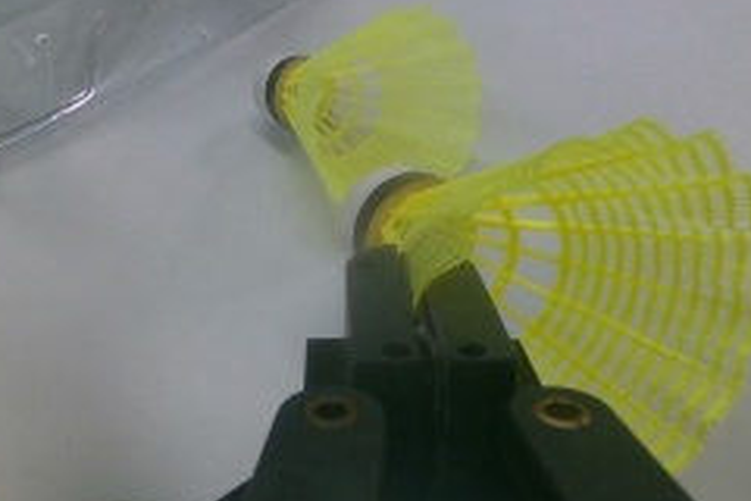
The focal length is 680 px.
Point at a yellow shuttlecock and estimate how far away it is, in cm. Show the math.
Location: (373, 98)
Edge pixels: (306, 146), (473, 67)
Span in pixels = sqrt((473 - 306)**2 + (146 - 67)**2) = 185 px
Physical span ~ 5.9 cm
Depth = focal length * physical span / span in pixels = 680 * 5.9 / 185 = 21.7 cm
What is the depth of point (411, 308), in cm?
9.2
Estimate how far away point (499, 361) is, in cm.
7.7
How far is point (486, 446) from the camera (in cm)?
7.7
